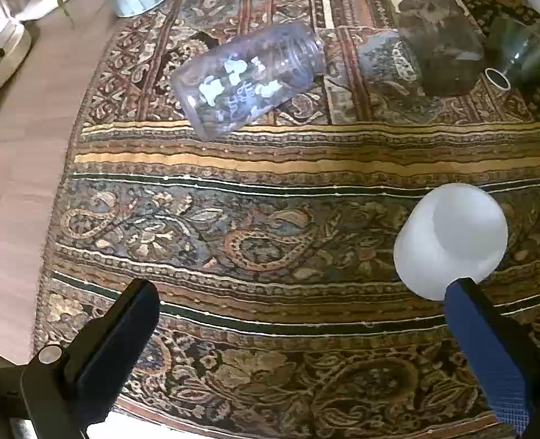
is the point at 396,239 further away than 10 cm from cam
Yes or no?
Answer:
yes
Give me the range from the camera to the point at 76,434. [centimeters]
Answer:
Around 5.2 cm.
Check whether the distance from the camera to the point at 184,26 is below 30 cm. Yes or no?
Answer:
no
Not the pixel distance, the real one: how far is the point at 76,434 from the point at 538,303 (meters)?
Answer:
About 0.283 m.
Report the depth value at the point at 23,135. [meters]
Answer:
Approximately 0.356 m.
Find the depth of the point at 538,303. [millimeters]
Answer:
Depth: 201 mm.
